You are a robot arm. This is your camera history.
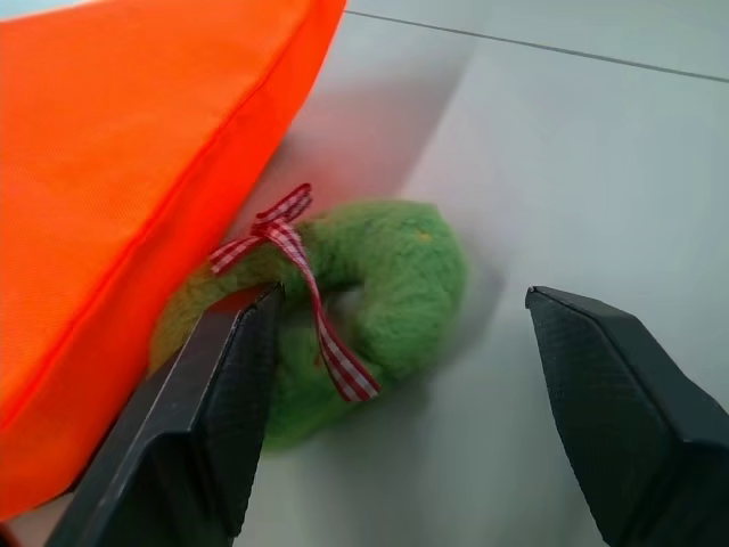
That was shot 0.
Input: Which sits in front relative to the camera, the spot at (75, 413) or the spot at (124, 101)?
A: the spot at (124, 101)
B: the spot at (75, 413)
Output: B
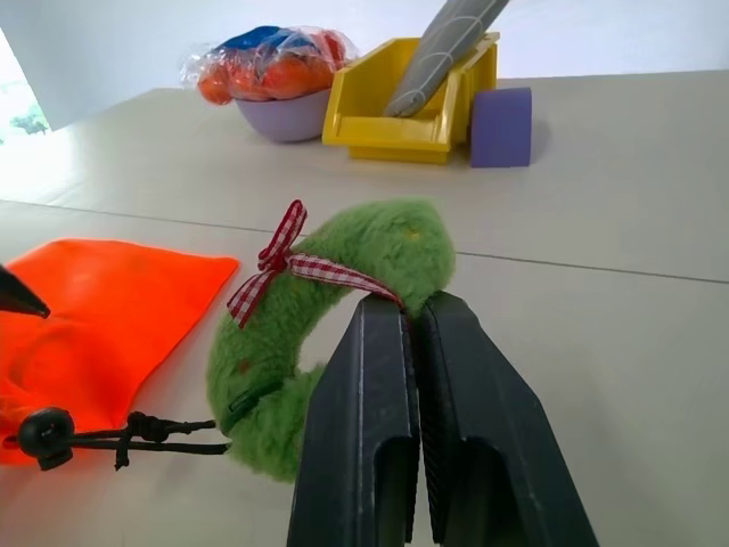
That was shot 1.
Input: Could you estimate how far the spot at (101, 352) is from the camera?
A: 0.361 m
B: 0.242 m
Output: B
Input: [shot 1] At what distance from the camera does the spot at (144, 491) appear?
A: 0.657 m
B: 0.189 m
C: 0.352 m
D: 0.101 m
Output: B
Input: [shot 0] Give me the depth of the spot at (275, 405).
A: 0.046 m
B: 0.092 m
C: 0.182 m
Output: B
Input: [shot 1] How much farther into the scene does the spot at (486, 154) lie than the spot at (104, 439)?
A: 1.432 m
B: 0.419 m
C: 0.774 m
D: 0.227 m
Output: D
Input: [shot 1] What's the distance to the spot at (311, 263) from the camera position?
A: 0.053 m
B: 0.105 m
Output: B
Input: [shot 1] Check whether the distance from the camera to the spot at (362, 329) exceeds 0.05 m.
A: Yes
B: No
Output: A
